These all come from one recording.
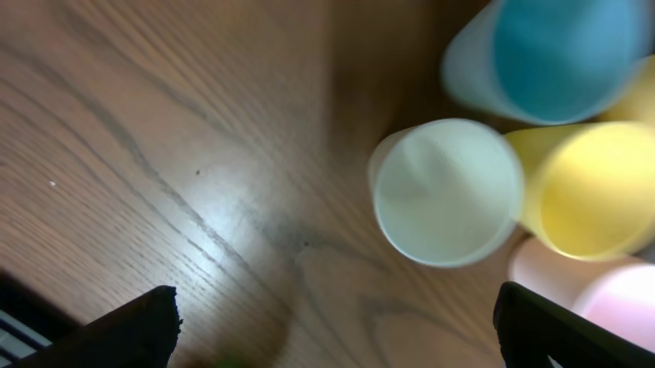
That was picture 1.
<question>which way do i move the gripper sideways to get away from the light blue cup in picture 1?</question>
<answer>Left.</answer>
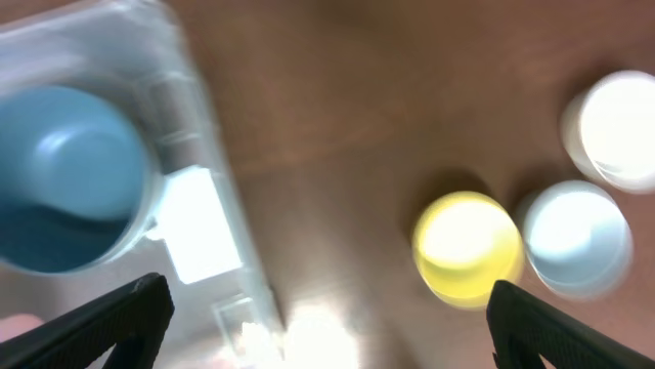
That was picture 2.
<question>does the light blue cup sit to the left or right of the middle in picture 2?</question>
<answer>Left.</answer>
